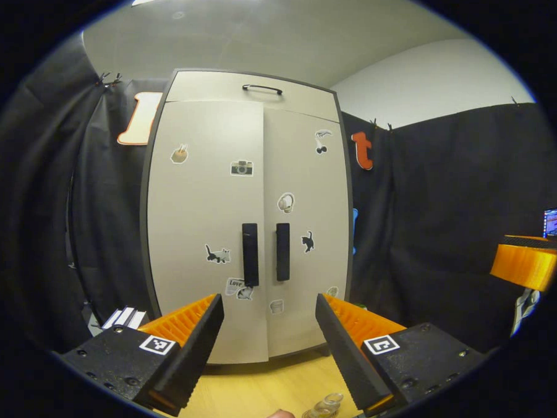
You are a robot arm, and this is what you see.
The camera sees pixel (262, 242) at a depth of 385 mm.
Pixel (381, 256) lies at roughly 1046 mm from the camera.
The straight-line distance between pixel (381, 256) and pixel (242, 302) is 971 mm.
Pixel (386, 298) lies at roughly 1001 mm from the camera.
